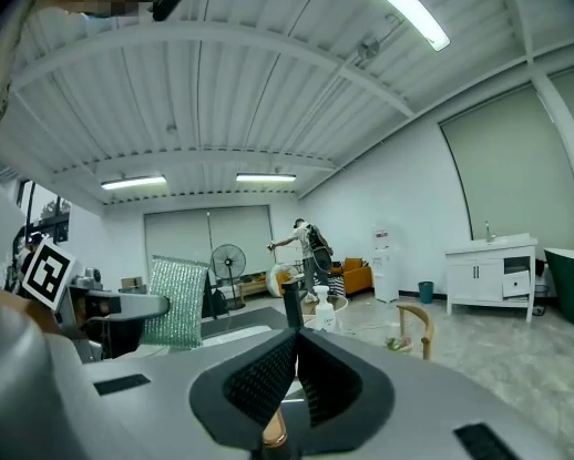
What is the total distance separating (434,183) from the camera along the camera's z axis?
1.869 metres

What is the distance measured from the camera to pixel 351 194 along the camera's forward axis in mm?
3368

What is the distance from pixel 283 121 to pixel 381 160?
5.989 feet

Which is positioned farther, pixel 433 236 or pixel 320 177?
pixel 320 177

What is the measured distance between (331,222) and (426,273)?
238.4 cm

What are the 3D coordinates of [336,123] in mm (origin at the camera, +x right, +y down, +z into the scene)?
(741, -1685, 2344)

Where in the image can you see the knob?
(274, 430)

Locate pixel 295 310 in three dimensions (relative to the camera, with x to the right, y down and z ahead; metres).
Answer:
(0.023, 0.249, 0.477)

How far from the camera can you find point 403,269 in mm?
2310

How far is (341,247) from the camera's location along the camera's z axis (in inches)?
145.84

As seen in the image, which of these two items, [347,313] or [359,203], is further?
[359,203]

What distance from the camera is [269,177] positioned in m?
3.161

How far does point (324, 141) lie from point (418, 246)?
2.379 metres

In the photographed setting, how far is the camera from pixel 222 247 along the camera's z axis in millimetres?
3497

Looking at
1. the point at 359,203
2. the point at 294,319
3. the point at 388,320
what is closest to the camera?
the point at 294,319

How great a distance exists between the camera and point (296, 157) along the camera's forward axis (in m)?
3.156

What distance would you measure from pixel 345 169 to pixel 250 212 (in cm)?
273.3

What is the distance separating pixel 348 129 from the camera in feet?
8.138
